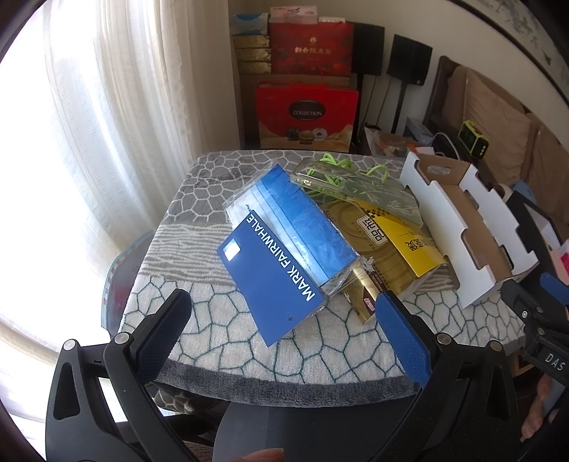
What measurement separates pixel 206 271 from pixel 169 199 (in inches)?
13.33

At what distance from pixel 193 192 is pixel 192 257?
0.13 metres

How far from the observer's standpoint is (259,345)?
0.19 meters

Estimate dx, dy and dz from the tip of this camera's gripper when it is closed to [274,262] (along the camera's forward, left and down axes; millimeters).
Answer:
(93, 8, -2)

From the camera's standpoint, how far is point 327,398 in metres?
0.15

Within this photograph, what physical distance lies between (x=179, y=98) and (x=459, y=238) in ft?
1.76

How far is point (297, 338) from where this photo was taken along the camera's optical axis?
0.648ft

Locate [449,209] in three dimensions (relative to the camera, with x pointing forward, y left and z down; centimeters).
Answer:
(23.0, -22.2, -2.7)

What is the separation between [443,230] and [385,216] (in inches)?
4.48

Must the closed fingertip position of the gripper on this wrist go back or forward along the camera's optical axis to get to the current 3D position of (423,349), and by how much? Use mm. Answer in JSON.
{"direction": "back", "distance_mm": 73}

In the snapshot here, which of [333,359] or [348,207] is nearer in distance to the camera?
[333,359]

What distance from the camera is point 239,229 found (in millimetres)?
263

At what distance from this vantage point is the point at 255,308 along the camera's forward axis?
0.21 meters

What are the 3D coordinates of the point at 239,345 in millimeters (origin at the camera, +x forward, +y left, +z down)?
(193, 42, 115)

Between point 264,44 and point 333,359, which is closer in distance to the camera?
point 333,359

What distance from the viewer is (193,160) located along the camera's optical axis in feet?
1.50

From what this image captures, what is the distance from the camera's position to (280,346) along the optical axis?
0.631 ft

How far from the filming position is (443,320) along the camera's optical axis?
19.2 cm

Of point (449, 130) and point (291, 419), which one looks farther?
point (449, 130)

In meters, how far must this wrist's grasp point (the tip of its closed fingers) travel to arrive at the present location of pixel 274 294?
0.08

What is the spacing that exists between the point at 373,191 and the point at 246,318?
0.665 ft

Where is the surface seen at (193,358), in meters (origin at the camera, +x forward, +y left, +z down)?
(0.181, 0.090, 0.130)

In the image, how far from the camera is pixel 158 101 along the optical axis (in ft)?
1.11

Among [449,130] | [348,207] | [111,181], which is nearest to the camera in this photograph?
[348,207]

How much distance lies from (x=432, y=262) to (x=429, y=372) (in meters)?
0.17

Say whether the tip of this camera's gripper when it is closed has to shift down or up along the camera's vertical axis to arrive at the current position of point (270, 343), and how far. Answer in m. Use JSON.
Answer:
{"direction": "down", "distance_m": 0.068}

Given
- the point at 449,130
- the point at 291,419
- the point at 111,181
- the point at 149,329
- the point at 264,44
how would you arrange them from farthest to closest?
the point at 449,130 > the point at 264,44 > the point at 111,181 > the point at 291,419 > the point at 149,329
